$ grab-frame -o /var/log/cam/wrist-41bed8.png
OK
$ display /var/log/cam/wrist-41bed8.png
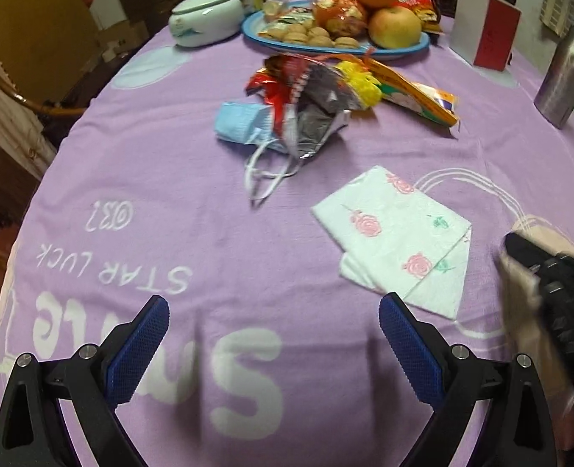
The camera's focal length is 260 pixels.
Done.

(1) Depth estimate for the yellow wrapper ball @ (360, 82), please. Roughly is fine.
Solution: As far as I can tell, the yellow wrapper ball @ (360, 82) is 19 cm from the camera.
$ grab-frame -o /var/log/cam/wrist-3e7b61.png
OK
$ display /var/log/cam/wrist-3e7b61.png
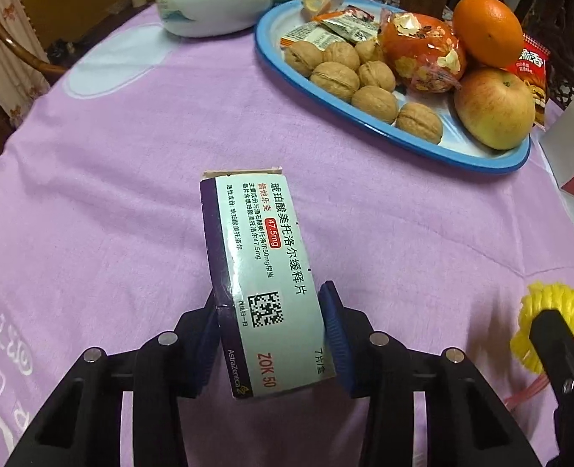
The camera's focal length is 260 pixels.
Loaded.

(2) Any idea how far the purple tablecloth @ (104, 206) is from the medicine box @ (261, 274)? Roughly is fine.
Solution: The actual distance between the purple tablecloth @ (104, 206) and the medicine box @ (261, 274) is close to 12 cm.
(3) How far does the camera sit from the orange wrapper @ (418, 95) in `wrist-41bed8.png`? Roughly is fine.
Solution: The range from the camera to the orange wrapper @ (418, 95) in `wrist-41bed8.png` is 20 cm.
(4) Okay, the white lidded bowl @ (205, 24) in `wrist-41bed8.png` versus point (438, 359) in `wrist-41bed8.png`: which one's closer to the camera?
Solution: Weighing the white lidded bowl @ (205, 24) in `wrist-41bed8.png` against point (438, 359) in `wrist-41bed8.png` for camera distance, the nearer is point (438, 359) in `wrist-41bed8.png`.
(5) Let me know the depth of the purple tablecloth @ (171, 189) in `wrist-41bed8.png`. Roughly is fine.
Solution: The depth at the purple tablecloth @ (171, 189) in `wrist-41bed8.png` is 20 cm.
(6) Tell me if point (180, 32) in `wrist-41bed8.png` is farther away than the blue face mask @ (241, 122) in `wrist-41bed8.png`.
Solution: Yes
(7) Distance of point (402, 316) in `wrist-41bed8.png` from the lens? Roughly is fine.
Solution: The camera is separated from point (402, 316) in `wrist-41bed8.png` by 9 cm.
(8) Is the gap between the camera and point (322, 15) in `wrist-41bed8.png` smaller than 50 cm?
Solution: Yes
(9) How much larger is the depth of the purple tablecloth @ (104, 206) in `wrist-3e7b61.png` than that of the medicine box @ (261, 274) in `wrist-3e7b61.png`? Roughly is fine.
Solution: Compared with the medicine box @ (261, 274) in `wrist-3e7b61.png`, the purple tablecloth @ (104, 206) in `wrist-3e7b61.png` is farther from the lens by 3 cm.
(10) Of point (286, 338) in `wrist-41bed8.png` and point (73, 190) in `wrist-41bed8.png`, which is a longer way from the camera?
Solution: Of point (286, 338) in `wrist-41bed8.png` and point (73, 190) in `wrist-41bed8.png`, the one farther from the camera is point (73, 190) in `wrist-41bed8.png`.
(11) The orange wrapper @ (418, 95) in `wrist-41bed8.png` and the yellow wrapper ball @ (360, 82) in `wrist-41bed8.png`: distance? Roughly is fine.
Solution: The segment joining the orange wrapper @ (418, 95) in `wrist-41bed8.png` and the yellow wrapper ball @ (360, 82) in `wrist-41bed8.png` has a length of 6 cm.
